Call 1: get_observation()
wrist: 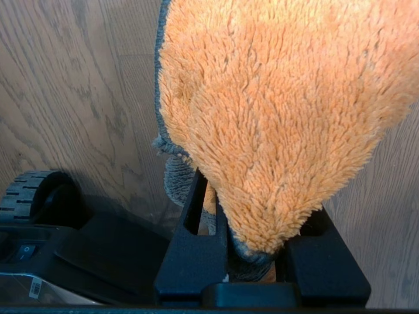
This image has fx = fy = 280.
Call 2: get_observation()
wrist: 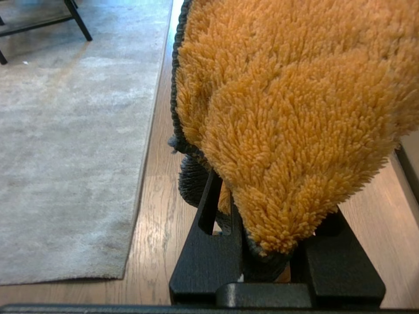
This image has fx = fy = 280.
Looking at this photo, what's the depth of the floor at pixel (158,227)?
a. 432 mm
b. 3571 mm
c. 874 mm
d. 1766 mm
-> c
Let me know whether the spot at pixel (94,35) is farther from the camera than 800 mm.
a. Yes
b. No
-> a
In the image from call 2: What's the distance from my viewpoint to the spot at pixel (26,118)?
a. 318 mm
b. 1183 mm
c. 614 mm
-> b
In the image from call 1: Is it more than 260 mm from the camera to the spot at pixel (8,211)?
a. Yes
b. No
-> a
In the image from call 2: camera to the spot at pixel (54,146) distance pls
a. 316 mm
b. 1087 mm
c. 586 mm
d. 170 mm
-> b
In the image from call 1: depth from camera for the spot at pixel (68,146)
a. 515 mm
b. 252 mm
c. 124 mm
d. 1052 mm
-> a
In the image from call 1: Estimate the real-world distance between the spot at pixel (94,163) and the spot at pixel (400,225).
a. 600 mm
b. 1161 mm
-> a
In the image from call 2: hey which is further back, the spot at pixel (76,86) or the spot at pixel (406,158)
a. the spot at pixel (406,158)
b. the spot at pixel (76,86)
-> b
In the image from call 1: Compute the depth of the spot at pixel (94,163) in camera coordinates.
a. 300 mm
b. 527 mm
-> b
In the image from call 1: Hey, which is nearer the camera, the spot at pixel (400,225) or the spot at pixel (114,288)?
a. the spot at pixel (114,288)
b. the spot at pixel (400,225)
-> a
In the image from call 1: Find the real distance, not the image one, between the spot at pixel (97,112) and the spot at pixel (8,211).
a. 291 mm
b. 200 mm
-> b
